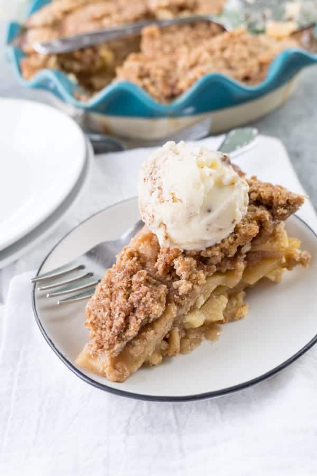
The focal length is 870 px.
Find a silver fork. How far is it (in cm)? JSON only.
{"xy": [107, 251], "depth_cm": 50.1}
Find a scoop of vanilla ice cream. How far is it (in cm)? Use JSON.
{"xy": [190, 195], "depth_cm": 43.3}
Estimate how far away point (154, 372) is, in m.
0.431
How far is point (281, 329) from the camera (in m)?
0.444
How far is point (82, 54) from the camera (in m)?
0.738
